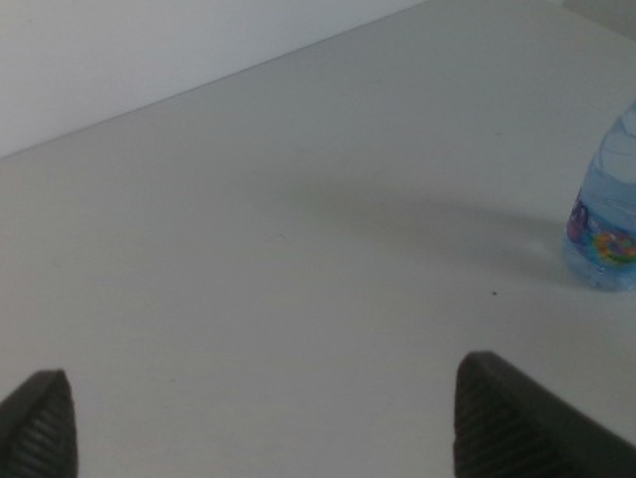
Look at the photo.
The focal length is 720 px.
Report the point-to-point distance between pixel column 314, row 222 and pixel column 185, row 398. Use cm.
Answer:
17.9 centimeters.
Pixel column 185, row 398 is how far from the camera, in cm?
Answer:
43.5 centimeters.
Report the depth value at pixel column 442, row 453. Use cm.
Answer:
41.6 centimeters.
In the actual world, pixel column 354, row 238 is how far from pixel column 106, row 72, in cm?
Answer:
26.4 centimeters.
